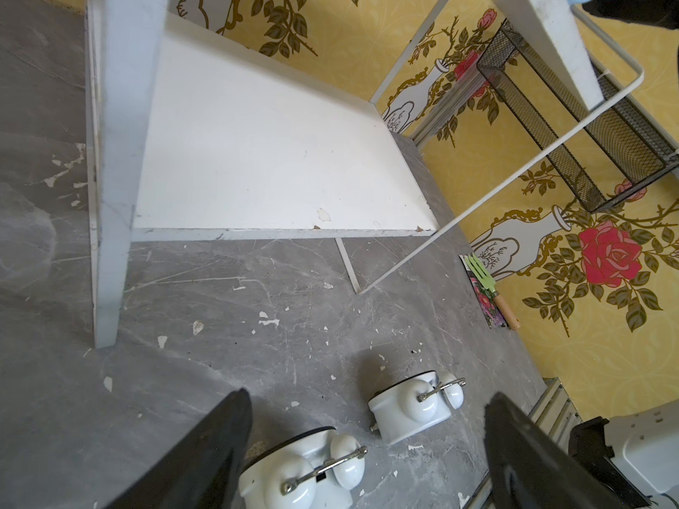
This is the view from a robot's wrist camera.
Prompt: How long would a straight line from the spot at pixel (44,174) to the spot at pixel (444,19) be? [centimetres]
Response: ~74.0 centimetres

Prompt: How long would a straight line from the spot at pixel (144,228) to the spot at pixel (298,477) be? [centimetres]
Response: ~16.8 centimetres

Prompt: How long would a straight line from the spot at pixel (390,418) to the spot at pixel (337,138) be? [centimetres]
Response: ~27.3 centimetres

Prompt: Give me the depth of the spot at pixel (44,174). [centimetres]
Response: ~28.5 centimetres

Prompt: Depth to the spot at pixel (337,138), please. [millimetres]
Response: ~287 millimetres

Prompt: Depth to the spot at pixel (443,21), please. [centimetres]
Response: ~61.5 centimetres

